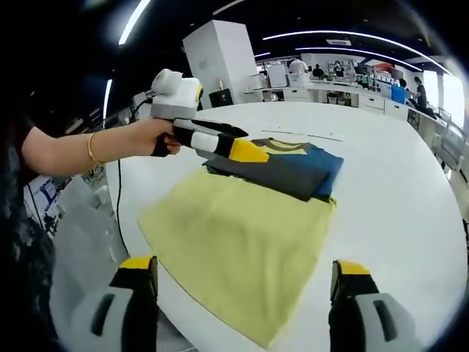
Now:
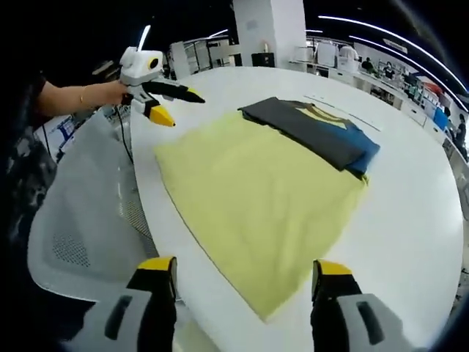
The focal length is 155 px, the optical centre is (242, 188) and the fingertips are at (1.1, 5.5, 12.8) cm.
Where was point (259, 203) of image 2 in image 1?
[237, 253]
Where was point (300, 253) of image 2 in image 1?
[282, 288]
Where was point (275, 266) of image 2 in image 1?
[263, 304]
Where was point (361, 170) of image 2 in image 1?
[327, 193]
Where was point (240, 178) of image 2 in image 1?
[216, 235]
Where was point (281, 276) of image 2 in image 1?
[270, 311]
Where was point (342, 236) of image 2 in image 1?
[319, 261]
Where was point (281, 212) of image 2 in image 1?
[257, 257]
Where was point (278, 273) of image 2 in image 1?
[267, 309]
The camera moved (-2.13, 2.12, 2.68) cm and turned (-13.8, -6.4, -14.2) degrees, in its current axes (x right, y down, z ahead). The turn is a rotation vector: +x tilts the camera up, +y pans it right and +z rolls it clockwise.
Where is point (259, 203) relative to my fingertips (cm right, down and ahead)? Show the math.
Same point in image 1: (237, 253)
Lens distortion: too large to triangulate
Depth by eye ~ 19.2 cm
Right of the camera = (x - centre x) * depth / focal length = (259 - 242) * 19.2 / 155 = 2.1 cm
Down from the camera = (y - centre y) * depth / focal length = (203 - 188) * 19.2 / 155 = 1.9 cm
Offset = (right, down, depth) - fingertips = (2.1, 1.9, 19.2) - (1.1, 5.5, 12.8) = (1.0, -3.6, 6.4) cm
Would the fingertips close on that exact spot? no
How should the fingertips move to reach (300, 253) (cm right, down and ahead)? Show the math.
Same point in image 1: (282, 288)
Lens distortion: too large to triangulate
Depth by eye ~ 14.5 cm
Right of the camera ~ 6.2 cm
Down from the camera ~ 6.9 cm
Offset = (right, down, depth) - fingertips = (6.2, 6.9, 14.5) - (1.1, 5.5, 12.8) = (5.1, 1.4, 1.7) cm
Would the fingertips close on that exact spot? no
